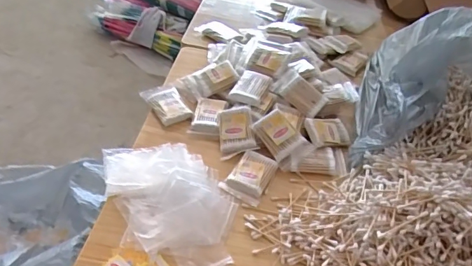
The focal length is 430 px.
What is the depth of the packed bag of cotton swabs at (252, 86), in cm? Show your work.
Edges: (258, 72), (241, 103)
Real size ≈ 5.8 cm
Apparent size = √((258 − 241)² + (103 − 72)²) = 35 px
Distance from the camera = focal length × real size / apparent size = 430 × 5.8 / 35 = 71.3 cm
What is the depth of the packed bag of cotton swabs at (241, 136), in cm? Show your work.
Edges: (230, 108), (239, 153)
Real size ≈ 7.0 cm
Apparent size = √((239 − 230)² + (153 − 108)²) = 46 px
Distance from the camera = focal length × real size / apparent size = 430 × 7.0 / 46 = 65.4 cm
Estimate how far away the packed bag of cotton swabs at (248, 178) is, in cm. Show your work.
Edges: (260, 153), (236, 198)
Real size ≈ 7.3 cm
Apparent size = √((260 − 236)² + (198 − 153)²) = 51 px
Distance from the camera = focal length × real size / apparent size = 430 × 7.3 / 51 = 61.5 cm
